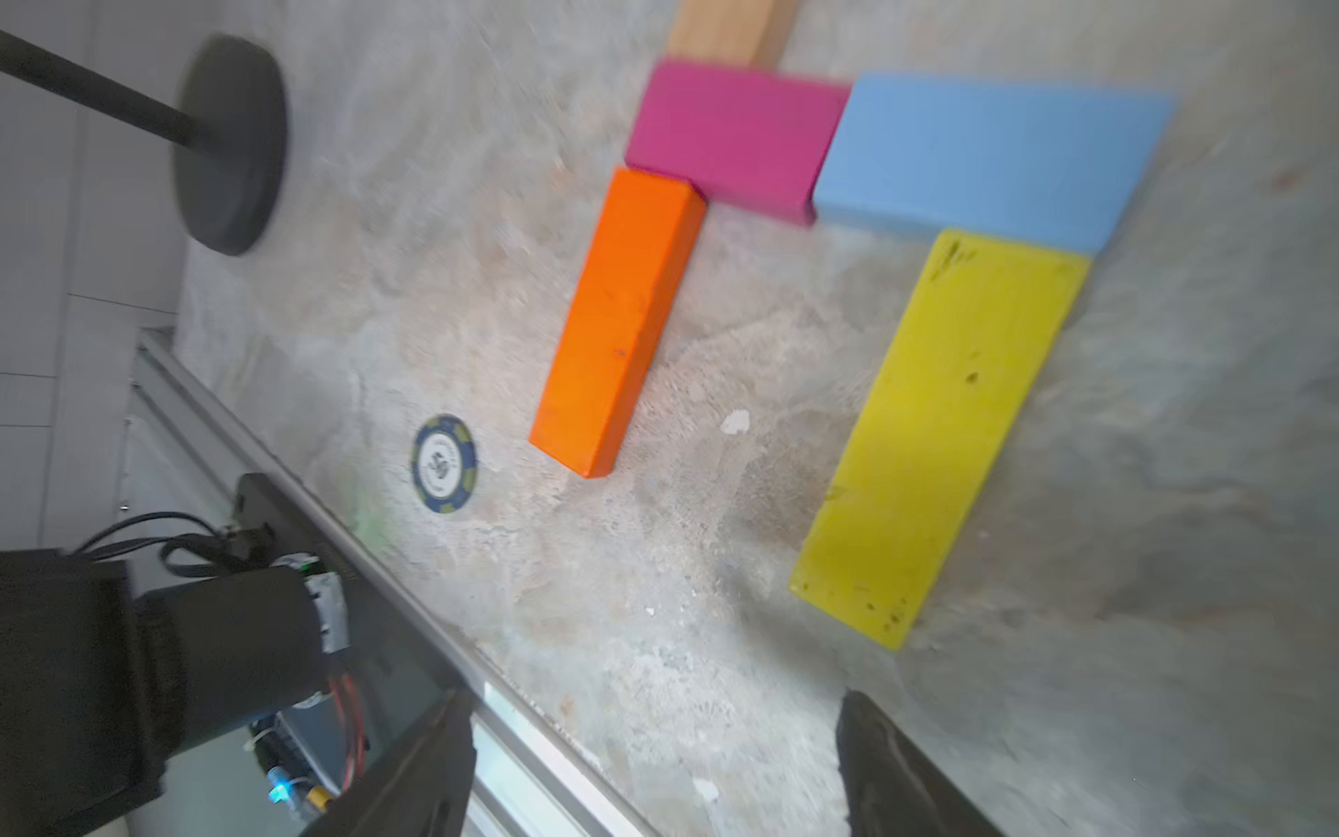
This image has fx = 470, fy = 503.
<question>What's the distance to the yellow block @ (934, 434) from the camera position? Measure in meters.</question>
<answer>Approximately 0.108 metres.</answer>
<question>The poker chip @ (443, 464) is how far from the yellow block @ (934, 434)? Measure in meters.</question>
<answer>About 0.184 metres apart.</answer>
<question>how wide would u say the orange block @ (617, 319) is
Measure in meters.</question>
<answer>Around 0.031 metres across.</answer>
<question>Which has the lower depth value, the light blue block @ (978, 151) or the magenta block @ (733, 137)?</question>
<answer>The light blue block, I think.</answer>
